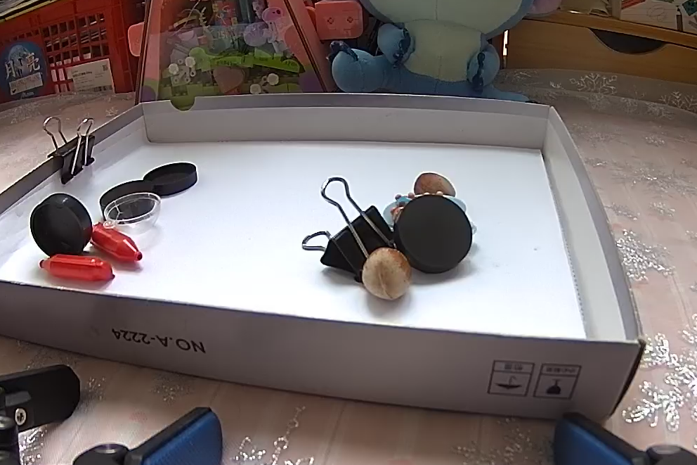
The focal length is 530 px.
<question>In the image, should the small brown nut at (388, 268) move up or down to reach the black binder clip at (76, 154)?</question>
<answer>up</answer>
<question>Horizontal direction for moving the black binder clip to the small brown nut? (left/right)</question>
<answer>right</answer>
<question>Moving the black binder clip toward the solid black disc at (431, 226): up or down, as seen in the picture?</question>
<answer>down</answer>
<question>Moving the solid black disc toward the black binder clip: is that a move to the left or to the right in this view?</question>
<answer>left</answer>
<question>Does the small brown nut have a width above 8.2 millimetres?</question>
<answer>Yes</answer>
